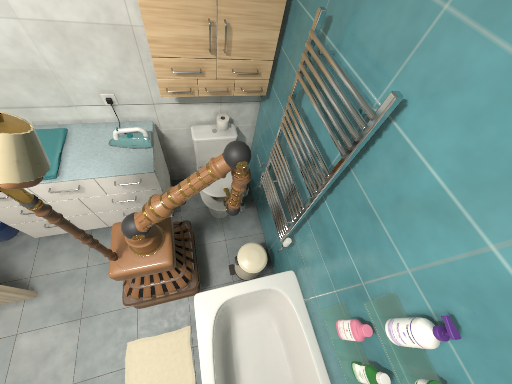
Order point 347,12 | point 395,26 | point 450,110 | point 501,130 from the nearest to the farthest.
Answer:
point 501,130 < point 450,110 < point 395,26 < point 347,12

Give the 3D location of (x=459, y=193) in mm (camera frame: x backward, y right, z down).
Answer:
(-525, 494, 4)

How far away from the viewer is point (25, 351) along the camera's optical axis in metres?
1.533

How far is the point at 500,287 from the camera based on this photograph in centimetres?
47.5

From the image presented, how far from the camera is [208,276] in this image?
77.85 inches

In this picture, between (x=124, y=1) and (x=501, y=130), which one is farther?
(x=124, y=1)

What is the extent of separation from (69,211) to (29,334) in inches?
36.68

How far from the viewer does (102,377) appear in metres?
1.527

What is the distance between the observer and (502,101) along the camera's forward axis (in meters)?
0.433

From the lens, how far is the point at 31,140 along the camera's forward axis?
55.4cm

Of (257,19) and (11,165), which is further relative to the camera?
(257,19)

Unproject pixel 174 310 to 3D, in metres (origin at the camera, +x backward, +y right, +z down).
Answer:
(-1.801, -0.678, 0.986)

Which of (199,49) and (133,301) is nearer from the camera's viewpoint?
(199,49)

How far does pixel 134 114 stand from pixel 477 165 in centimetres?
189.6

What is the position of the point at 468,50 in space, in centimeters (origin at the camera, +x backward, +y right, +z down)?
(-47.4, 46.5, -31.0)

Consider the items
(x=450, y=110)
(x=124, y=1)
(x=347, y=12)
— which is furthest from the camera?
(x=124, y=1)

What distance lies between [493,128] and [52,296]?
2646 mm

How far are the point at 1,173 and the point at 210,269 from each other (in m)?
1.691

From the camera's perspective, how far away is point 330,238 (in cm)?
108.5

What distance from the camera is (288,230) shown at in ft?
4.477

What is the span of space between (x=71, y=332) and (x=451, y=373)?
225.3cm

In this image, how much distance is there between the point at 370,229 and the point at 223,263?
5.056 ft

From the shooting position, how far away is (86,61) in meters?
1.270
